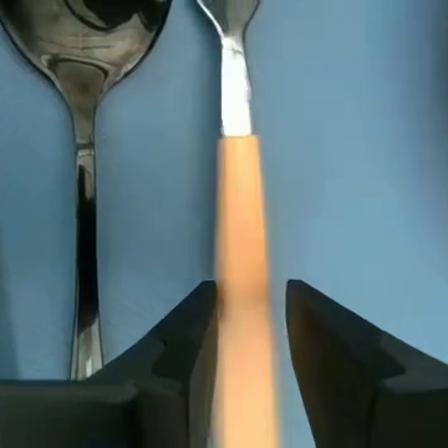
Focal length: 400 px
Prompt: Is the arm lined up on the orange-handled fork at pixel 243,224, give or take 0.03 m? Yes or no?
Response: Yes

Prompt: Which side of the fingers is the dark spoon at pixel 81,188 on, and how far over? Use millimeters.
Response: 41 mm to the left

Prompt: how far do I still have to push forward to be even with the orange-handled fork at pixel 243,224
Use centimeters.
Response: 0.6 cm

